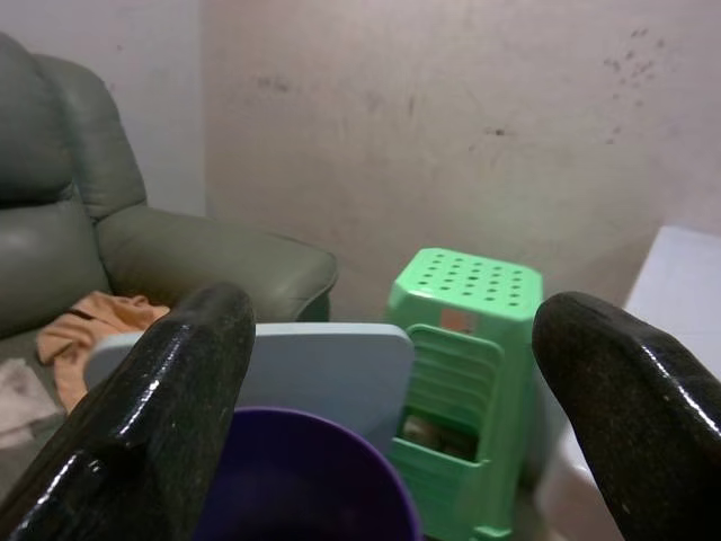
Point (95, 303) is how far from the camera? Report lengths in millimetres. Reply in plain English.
The z-distance from the camera to point (95, 303) is 857 millimetres.
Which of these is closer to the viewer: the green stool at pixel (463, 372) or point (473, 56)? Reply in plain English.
Comparing the green stool at pixel (463, 372) with point (473, 56), the nearer to the camera is the green stool at pixel (463, 372).
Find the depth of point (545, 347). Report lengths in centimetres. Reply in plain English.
Point (545, 347) sits 9.8 centimetres from the camera.
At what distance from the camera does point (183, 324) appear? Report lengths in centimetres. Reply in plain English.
Point (183, 324) is at a depth of 7.5 centimetres.
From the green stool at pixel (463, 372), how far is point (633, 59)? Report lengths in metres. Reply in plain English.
From the green stool at pixel (463, 372) to point (633, 59) it is 0.637 metres.
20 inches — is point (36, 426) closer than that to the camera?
No
